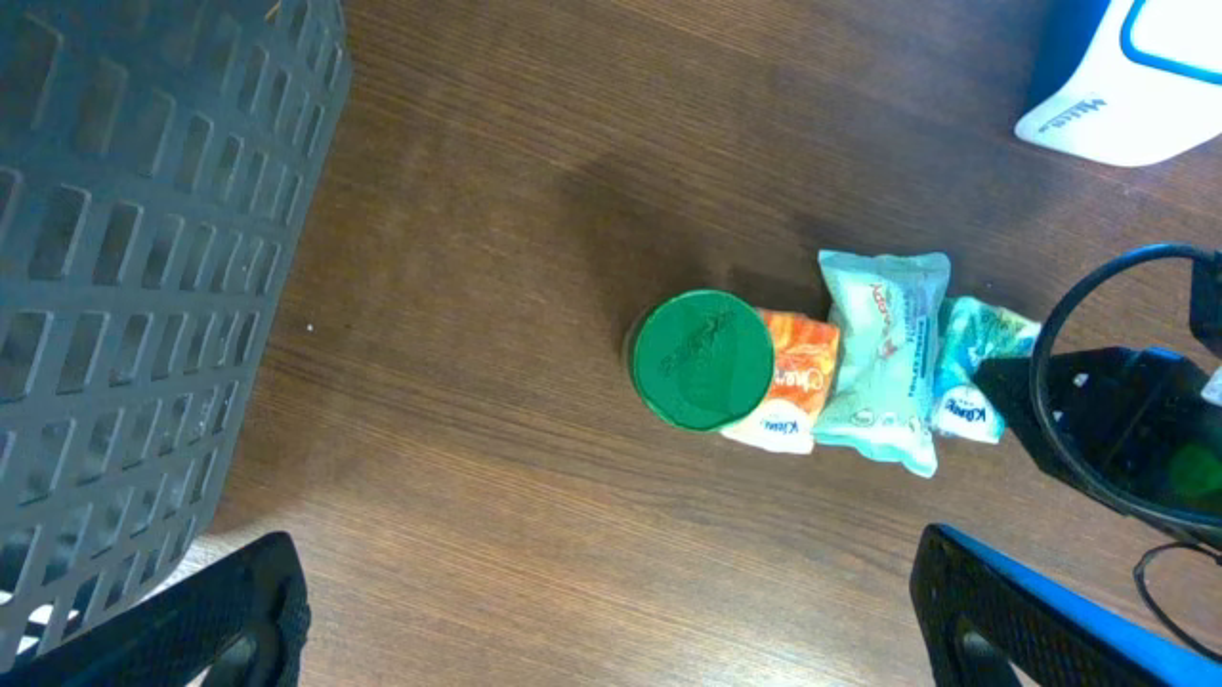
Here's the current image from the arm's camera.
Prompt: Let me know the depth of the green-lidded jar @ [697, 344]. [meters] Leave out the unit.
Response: 0.285

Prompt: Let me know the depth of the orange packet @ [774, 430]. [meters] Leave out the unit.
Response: 0.340

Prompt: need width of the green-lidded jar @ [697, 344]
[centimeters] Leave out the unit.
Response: 6.5

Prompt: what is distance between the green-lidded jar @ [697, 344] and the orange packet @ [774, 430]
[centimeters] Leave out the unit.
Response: 8.7

